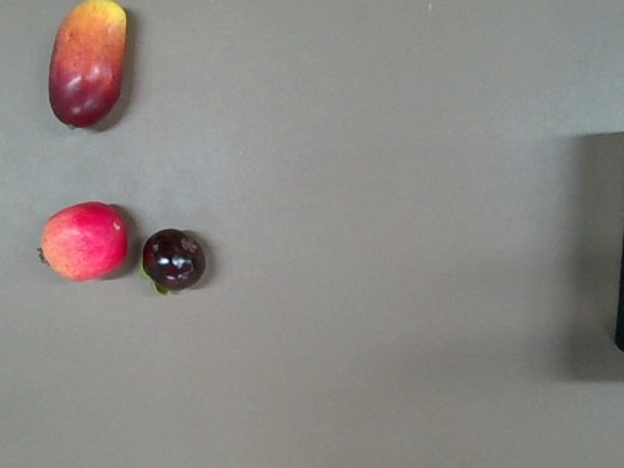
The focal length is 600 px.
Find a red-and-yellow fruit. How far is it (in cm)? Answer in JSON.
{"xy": [89, 42], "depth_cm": 54.0}
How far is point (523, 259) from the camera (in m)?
0.608
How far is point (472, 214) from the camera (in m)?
0.603
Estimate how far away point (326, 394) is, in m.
0.632
